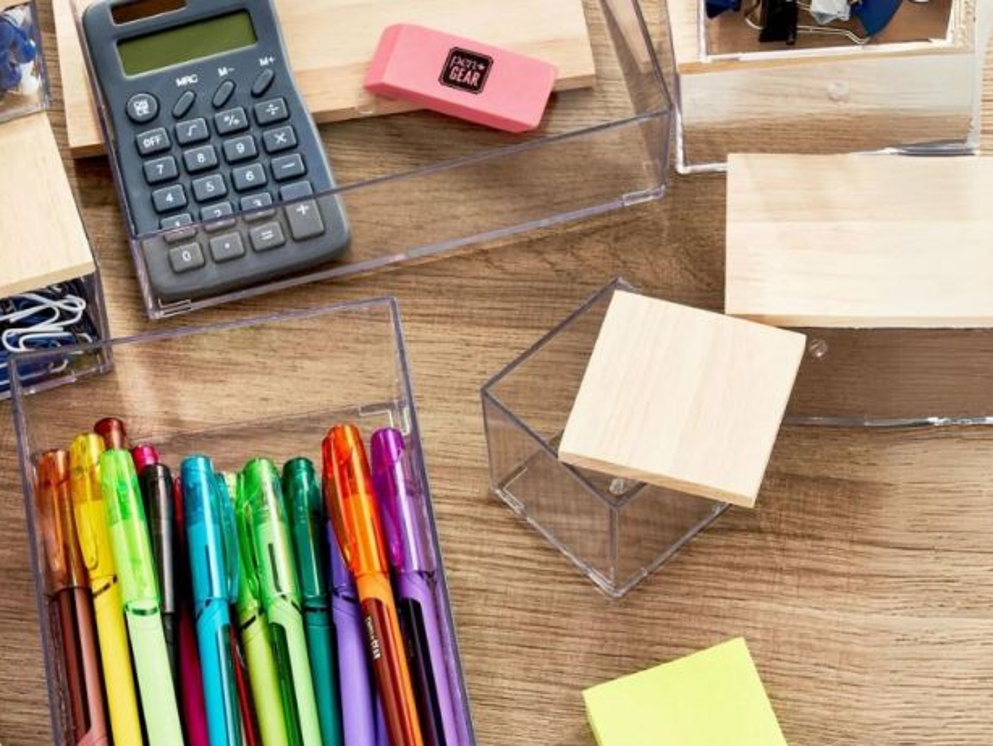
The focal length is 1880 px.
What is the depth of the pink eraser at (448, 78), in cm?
97.1
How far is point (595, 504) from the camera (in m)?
0.897
